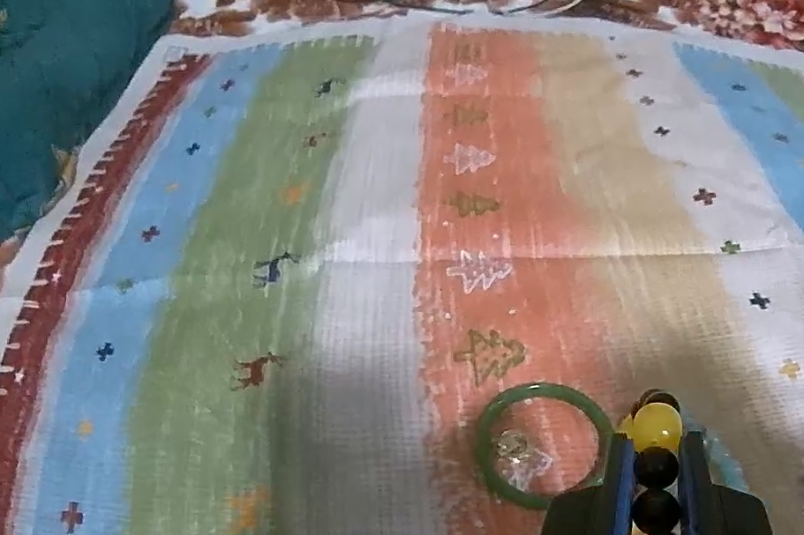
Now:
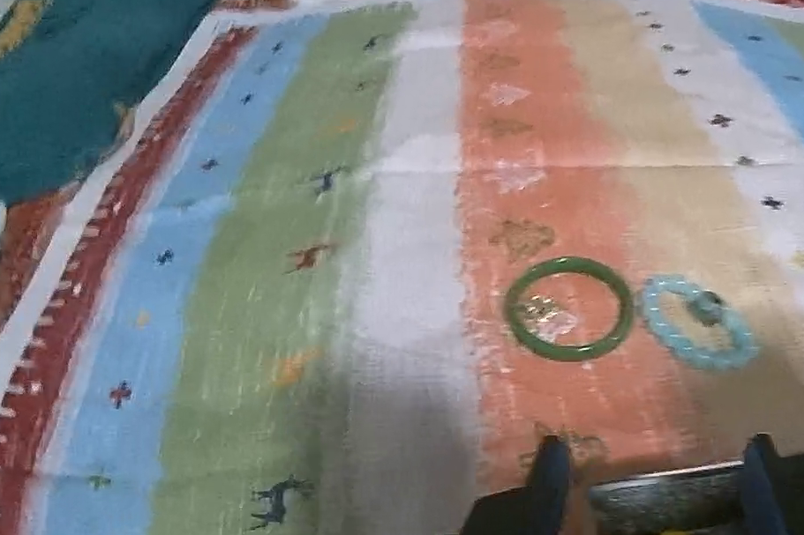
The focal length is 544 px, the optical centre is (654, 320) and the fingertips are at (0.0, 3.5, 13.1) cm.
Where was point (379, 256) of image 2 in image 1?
[331, 374]
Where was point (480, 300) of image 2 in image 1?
[445, 433]
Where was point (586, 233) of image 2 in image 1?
[560, 346]
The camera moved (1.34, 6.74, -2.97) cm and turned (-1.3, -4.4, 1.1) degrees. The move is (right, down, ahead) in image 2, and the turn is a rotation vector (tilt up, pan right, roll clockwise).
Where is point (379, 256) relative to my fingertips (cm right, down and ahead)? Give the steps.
In image 1: (331, 374)
Lens distortion: too large to triangulate
Estimated depth ≈ 30.9 cm
Right of the camera ≈ -17.3 cm
Down from the camera ≈ -4.1 cm
From the fingertips = (right, down, depth) − fingertips = (-17.3, -4.1, 30.9) − (0.0, 3.5, 13.1) = (-17.3, -7.6, 17.8) cm
Is that point where the fingertips would close? no
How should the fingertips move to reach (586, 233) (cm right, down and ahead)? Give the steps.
In image 1: (560, 346)
Lens distortion: small
Without the rotation = (560, 346) rotated by (1.3, 4.4, -1.1) degrees = (603, 335)
Disparity in y = 335 − 233 = 102 px
Pixels from centre = 335 − 320 = 15 px
Depth = (focal length × move down − pixels from centre × move ahead) / disparity = (544 × 6.74 − 15 × (-2.97)) / 102 = (3666.56 − (-44.55)) / 102 = 3711.11 / 102 = 36.4 cm
Right of the camera = (x − centre x) × depth / focal length = (586 − 654) × 36.4 / 544 = -4.5 cm
Down from the camera = (y − centre y) × depth / focal length = (233 − 320) × 36.4 / 544 = -5.8 cm
From the fingertips = (right, down, depth) − fingertips = (-4.5, -5.8, 36.4) − (0.0, 3.5, 13.1) = (-4.5, -9.3, 23.3) cm
Is that point where the fingertips would close? no
